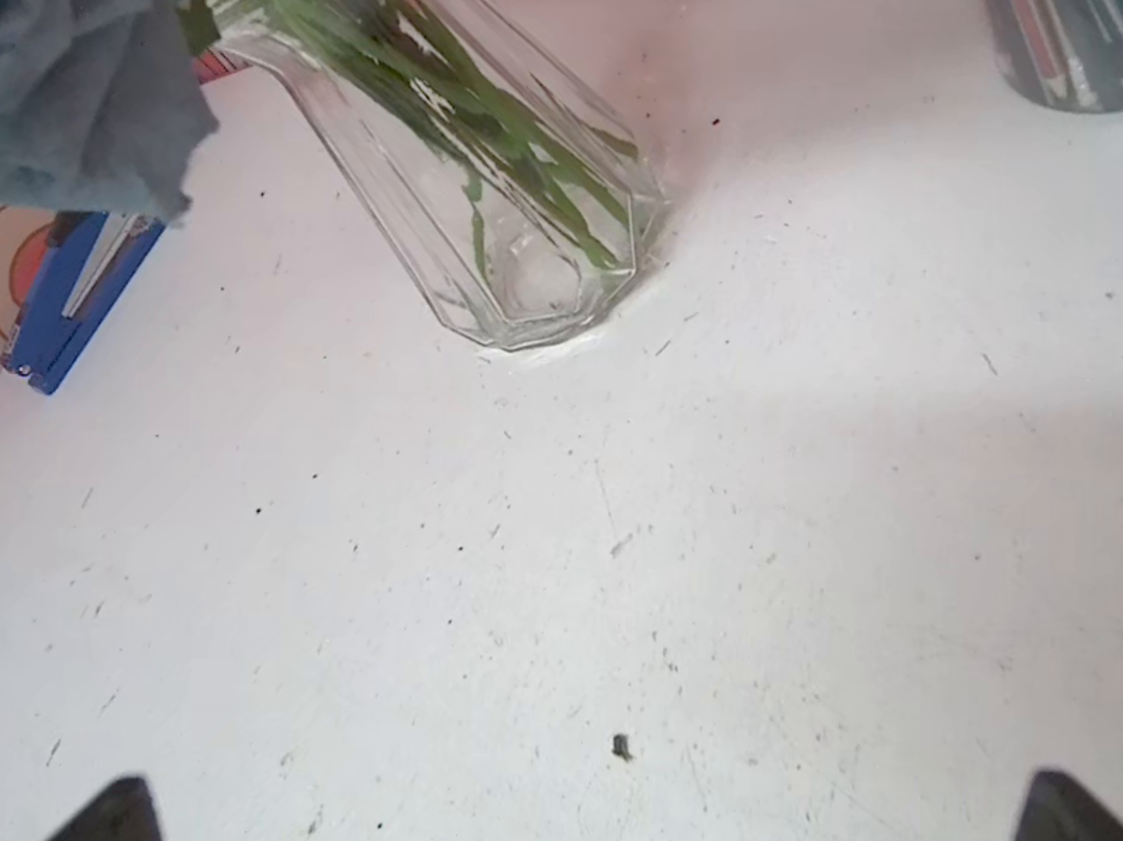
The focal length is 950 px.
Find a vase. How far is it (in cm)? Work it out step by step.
Position in the image: (496, 168)
Opposite edges: (348, 181), (524, 34)
Size in the image = sqrt((524 - 348)^2 + (181 - 34)^2) = 229 px
Actual size ≈ 8.1 cm
Depth = focal length * actual size / size in the image = 950 * 8.1 / 229 = 33.6 cm
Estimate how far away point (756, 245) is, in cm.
36.7
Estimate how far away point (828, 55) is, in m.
0.404
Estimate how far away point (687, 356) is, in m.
0.355
